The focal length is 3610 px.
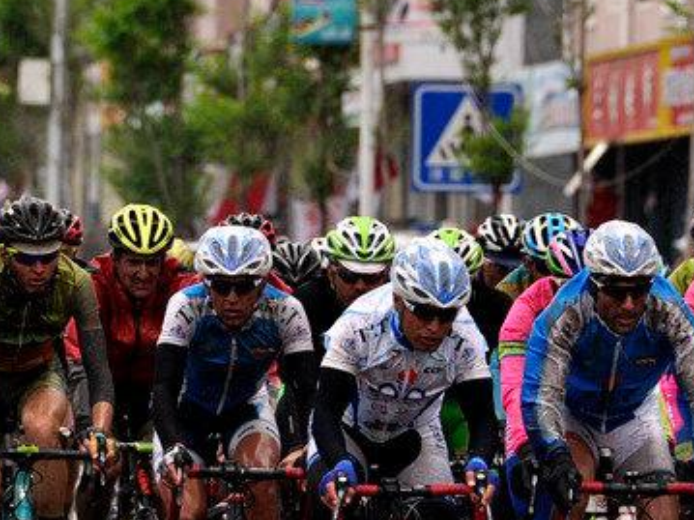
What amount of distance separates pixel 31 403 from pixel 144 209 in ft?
3.33

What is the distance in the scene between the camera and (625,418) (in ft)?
43.4

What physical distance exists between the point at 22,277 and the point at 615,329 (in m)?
3.01

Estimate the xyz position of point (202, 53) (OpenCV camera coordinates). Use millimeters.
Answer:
(-2212, -3156, 55124)

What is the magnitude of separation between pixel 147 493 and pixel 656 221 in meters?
30.2

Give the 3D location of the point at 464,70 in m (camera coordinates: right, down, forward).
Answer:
(1.38, -2.22, 42.47)

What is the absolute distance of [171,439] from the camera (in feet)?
43.9

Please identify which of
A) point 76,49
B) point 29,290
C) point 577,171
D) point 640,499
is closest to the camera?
point 640,499

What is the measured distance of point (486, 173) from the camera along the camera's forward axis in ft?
127

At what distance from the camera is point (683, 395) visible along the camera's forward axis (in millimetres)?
13255

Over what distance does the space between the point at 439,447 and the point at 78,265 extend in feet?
7.87

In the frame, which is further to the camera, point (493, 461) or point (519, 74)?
point (519, 74)

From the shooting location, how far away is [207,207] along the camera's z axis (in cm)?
5943

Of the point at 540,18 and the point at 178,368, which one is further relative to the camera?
the point at 540,18

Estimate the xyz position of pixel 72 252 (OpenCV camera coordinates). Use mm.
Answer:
(-1343, -38, 17647)

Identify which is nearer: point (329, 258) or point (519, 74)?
point (329, 258)

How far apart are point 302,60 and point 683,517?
35.9m

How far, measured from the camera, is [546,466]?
12.5 metres

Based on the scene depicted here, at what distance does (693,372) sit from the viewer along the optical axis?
42.3 ft

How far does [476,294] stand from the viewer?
16677 mm

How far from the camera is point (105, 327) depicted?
52.6 ft

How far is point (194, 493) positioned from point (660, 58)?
1100 inches

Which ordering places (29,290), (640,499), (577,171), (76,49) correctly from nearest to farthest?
1. (640,499)
2. (29,290)
3. (577,171)
4. (76,49)
